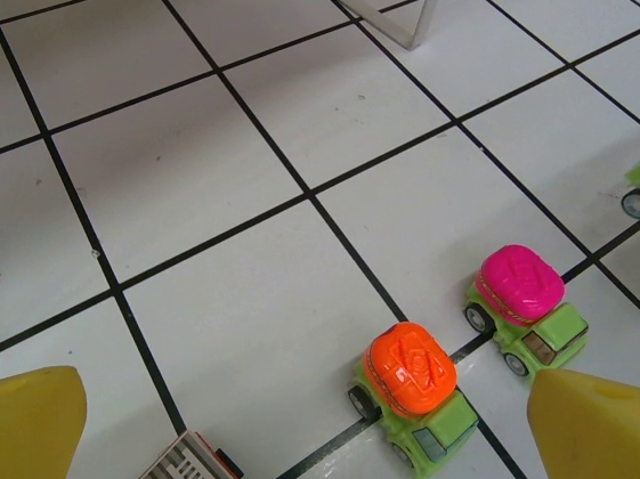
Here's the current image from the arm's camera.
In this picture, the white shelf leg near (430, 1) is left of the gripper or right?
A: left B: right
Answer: B
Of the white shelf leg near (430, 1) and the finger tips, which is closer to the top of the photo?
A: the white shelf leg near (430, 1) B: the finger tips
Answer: A
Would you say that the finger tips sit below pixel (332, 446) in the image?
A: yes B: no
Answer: B
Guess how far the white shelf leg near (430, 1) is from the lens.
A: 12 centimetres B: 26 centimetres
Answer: B
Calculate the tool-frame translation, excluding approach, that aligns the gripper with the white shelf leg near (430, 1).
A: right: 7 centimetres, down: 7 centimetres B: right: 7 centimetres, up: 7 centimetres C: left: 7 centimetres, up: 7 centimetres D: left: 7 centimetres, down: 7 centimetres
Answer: B
